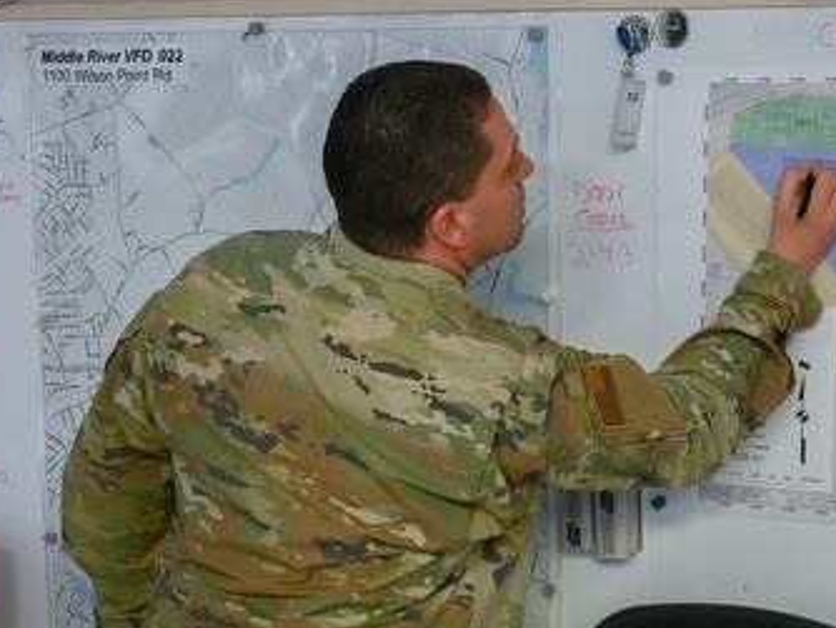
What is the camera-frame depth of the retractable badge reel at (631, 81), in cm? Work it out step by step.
Edge pixels: (635, 15), (630, 151)
Physical span across the view ≈ 19.4 cm
Span in pixels = √((635 − 630)² + (151 − 15)²) = 136 px
Focal length ≈ 1600 px
Depth = focal length × physical span ÷ span in pixels = 1600 × 19.4 ÷ 136 = 228.2 cm
